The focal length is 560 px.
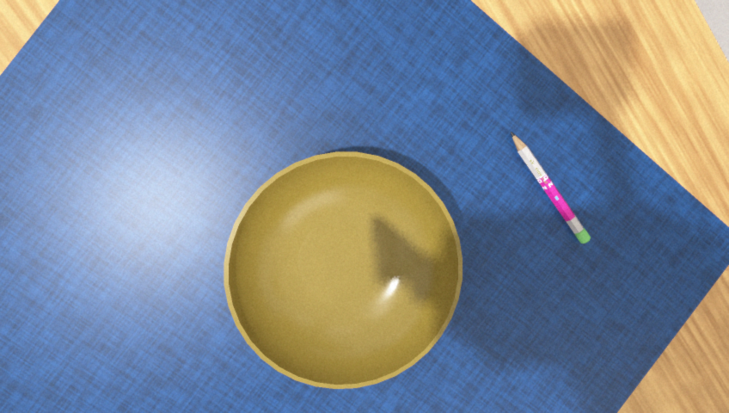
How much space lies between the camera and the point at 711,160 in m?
0.443

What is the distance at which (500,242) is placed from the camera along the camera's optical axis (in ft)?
1.397

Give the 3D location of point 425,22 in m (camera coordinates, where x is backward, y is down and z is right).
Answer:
(-0.405, -0.134, 0.045)

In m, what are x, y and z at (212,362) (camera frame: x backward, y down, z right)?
(-0.405, 0.114, -0.110)

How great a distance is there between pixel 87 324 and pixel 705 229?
477 mm

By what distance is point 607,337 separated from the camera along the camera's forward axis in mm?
444

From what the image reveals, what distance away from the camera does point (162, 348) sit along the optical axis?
1.310 feet

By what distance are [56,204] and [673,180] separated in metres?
0.461

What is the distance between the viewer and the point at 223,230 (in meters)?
0.398

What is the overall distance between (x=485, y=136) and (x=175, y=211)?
0.762 ft

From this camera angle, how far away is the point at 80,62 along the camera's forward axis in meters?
0.377

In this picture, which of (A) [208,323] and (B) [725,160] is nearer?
(A) [208,323]

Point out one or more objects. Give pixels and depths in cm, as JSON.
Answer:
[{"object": "pencil", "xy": [551, 190], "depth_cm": 41.9}, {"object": "bowl", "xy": [343, 270], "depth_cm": 40.8}]

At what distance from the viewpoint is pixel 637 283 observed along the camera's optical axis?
0.443m

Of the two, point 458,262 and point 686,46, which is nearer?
point 458,262

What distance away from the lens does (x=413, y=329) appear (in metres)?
0.396

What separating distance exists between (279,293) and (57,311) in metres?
0.155
